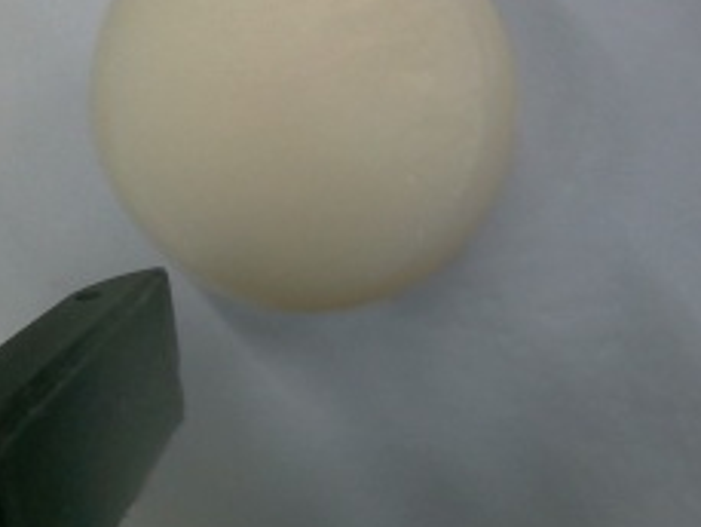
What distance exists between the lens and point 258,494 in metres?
0.133

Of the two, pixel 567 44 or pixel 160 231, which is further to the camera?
pixel 567 44

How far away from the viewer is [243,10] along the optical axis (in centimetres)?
9.4

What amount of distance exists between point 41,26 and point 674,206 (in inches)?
5.00

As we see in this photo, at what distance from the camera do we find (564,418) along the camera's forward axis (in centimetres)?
12.4

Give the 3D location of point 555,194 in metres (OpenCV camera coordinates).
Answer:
(0.039, -0.013, 0.123)

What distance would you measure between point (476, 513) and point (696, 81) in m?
0.093

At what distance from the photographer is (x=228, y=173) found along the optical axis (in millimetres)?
95

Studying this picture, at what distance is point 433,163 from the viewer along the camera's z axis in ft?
0.301

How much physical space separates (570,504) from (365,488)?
40 mm

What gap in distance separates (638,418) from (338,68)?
8.5cm

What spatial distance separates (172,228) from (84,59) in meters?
0.058

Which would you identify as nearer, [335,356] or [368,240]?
[368,240]

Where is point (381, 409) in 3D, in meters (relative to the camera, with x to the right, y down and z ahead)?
(0.006, 0.028, 0.129)

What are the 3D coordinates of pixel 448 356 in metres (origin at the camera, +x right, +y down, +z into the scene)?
(0.019, 0.018, 0.127)

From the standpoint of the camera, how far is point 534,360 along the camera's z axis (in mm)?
125

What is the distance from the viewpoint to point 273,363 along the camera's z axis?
0.432 ft

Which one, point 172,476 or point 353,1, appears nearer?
point 353,1

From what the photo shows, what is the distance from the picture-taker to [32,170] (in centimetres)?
13.7

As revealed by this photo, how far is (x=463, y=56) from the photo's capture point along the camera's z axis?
92 mm

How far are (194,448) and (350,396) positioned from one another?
3.2cm
